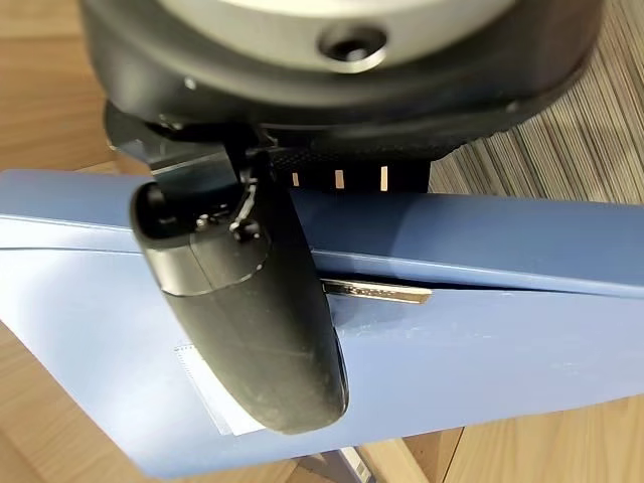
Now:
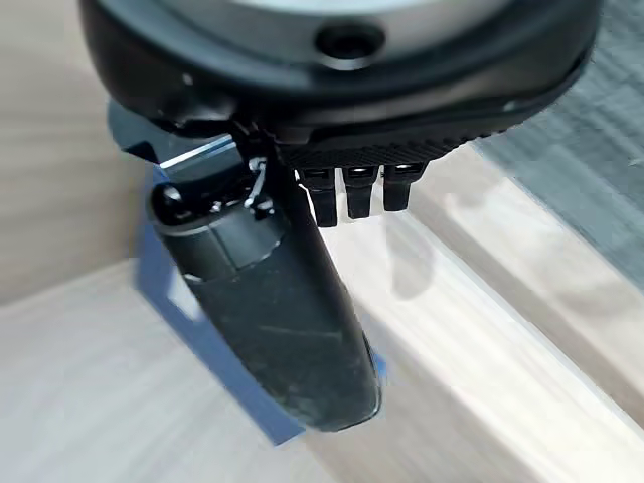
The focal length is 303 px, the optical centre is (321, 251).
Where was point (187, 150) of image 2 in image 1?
moved
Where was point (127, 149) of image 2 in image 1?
on the gripper
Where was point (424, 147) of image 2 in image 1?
on the gripper
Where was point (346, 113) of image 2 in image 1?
on the gripper
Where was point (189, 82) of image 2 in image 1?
on the gripper
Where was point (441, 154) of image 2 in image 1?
on the gripper
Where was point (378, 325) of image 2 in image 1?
hidden
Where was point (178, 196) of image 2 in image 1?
on the gripper
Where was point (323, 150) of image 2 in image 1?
on the gripper
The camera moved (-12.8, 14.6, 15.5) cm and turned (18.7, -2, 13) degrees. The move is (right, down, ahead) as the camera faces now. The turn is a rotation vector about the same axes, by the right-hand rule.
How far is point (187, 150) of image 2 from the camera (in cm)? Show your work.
In image 1: it moved, so can't triangulate
Estimated depth ≈ 5.6 cm
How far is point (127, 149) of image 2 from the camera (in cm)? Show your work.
In image 1: it moves with the camera, so can't triangulate
Estimated depth ≈ 5.8 cm
